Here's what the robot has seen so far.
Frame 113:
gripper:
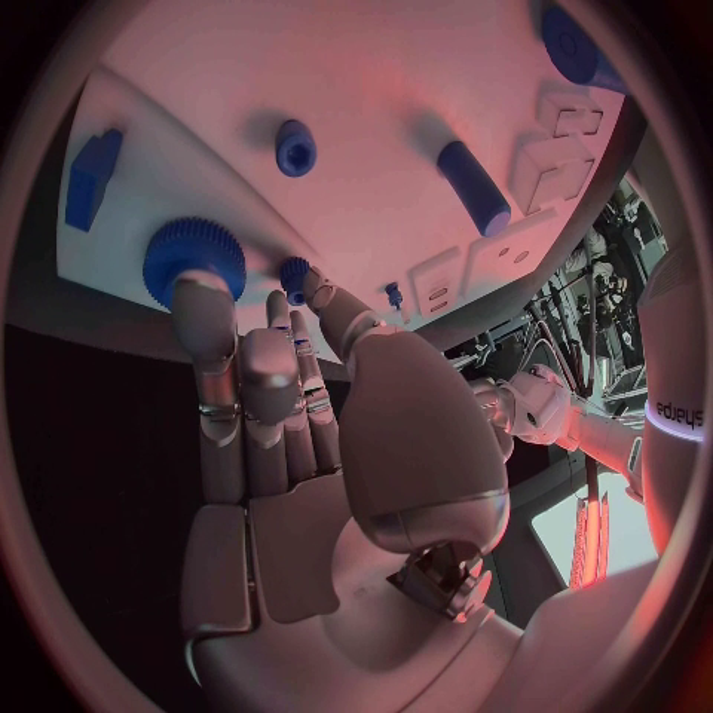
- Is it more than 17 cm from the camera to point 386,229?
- no
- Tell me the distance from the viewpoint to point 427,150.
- ~7.0 cm
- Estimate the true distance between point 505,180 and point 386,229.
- ~9.2 cm
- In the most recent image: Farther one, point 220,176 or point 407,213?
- point 407,213
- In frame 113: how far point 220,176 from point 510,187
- ~17.8 cm
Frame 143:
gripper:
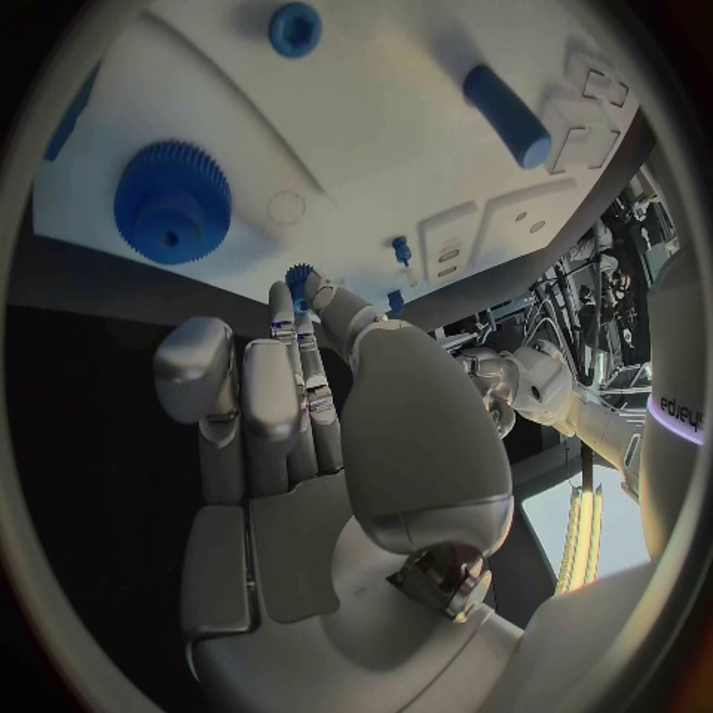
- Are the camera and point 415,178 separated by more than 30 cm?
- no
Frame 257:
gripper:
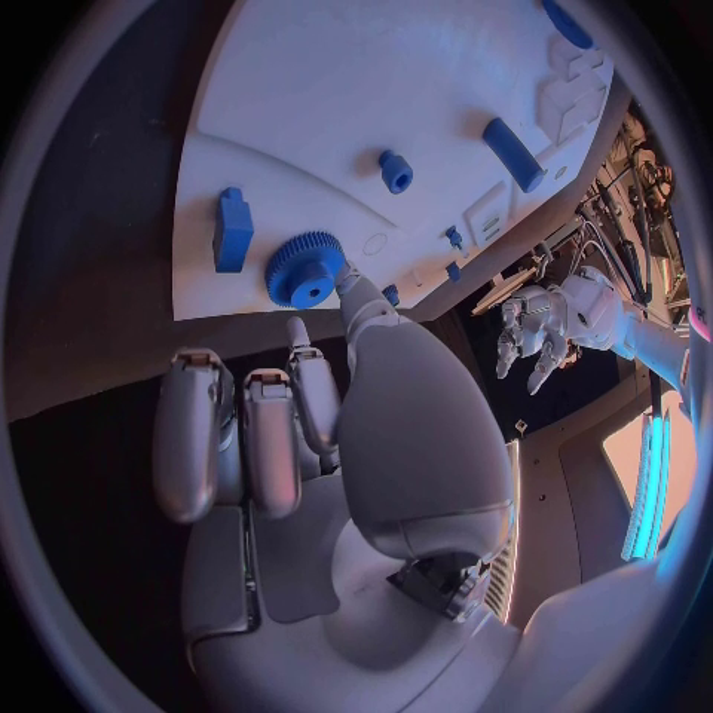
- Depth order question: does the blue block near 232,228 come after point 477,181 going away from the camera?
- no
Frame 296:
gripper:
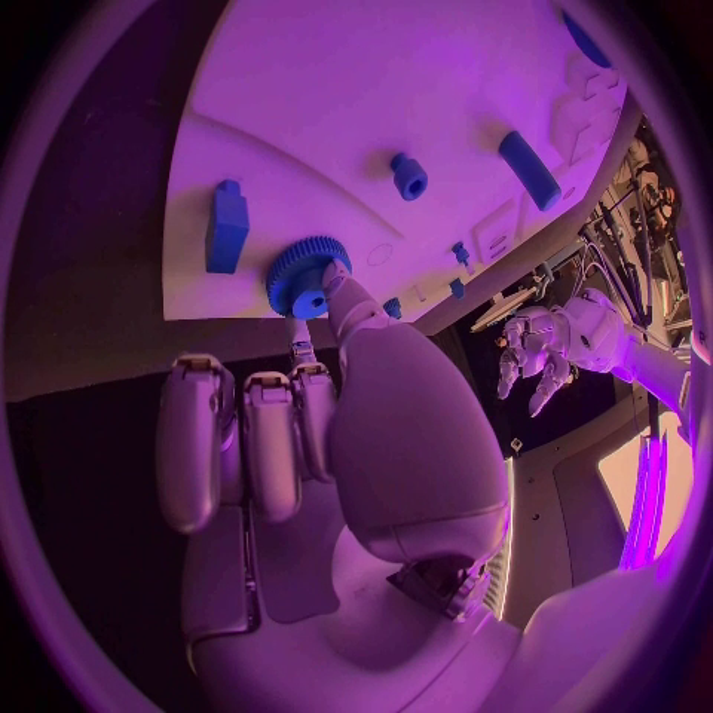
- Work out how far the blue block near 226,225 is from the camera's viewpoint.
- ~5.4 cm
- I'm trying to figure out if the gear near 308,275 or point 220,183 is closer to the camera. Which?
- point 220,183
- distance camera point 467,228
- ~15.9 cm
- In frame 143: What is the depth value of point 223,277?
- ~13.7 cm
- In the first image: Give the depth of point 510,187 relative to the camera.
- ~9.8 cm
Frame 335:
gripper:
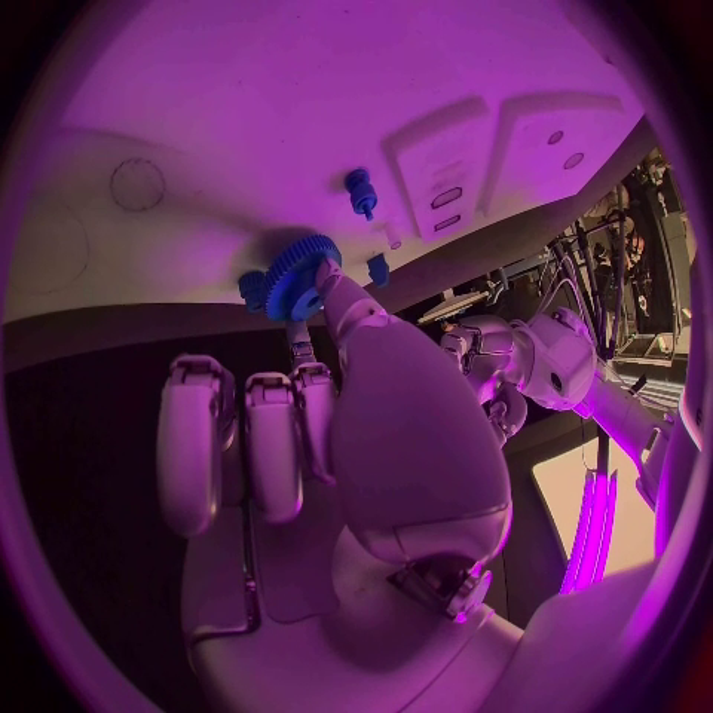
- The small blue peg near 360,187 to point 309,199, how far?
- ~2.8 cm
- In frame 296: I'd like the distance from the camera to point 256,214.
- ~8.0 cm
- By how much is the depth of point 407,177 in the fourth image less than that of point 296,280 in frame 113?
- 5.5 cm
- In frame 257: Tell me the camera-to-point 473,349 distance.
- ~211.8 cm
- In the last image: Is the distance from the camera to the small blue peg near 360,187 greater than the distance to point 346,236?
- no
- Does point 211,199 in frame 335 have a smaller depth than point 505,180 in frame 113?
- yes
